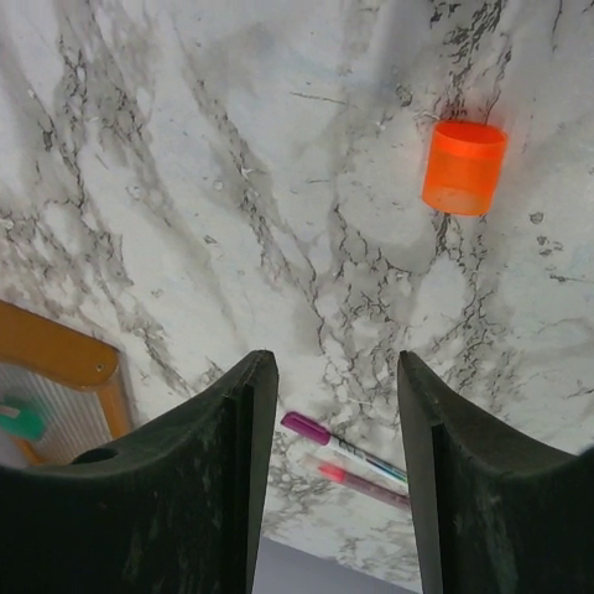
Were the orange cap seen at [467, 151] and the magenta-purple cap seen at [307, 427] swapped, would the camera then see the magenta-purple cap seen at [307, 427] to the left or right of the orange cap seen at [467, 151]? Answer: Right.
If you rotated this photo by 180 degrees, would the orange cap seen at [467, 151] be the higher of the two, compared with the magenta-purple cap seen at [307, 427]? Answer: No.
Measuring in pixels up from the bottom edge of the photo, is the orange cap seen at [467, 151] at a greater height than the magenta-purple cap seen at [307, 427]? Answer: Yes.
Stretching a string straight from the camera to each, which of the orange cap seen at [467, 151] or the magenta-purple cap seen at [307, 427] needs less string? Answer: The orange cap.
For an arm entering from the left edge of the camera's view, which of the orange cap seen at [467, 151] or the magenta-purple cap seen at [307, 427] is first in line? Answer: The magenta-purple cap.
